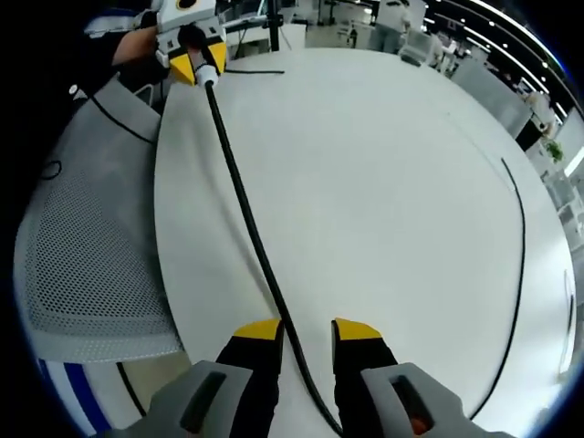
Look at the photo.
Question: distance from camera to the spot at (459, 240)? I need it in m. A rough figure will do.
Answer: 0.17 m or so.

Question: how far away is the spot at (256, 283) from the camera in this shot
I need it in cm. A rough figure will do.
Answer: Depth: 16 cm.

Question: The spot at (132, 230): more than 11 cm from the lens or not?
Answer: yep

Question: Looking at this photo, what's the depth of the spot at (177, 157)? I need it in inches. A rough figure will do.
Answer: The depth is 9 in.

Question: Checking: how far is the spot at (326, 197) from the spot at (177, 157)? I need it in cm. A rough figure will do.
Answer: Estimated: 21 cm.

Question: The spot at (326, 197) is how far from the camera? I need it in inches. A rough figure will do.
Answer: The camera is 8 in from the spot at (326, 197).

